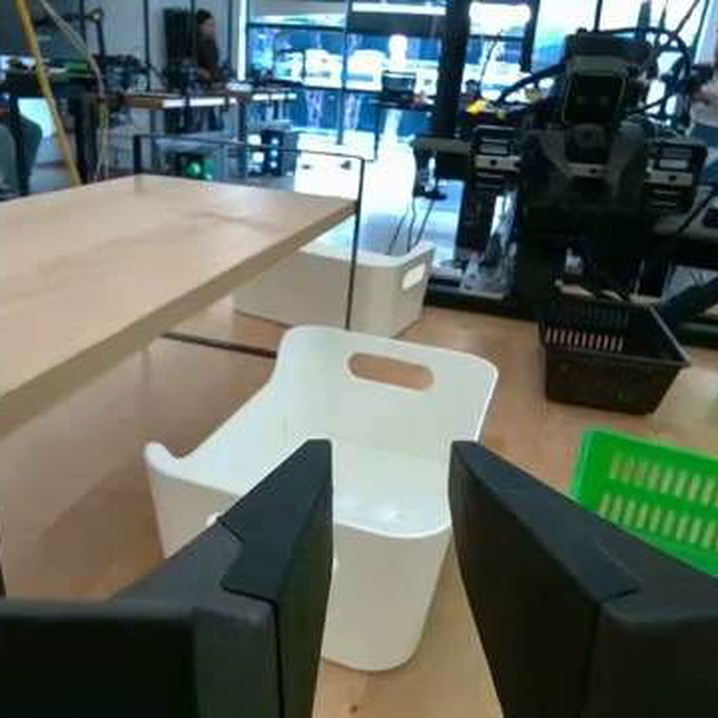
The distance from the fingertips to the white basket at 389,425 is 0.329 m.
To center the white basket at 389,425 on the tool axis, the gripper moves 0.029 m right and 0.132 m down.
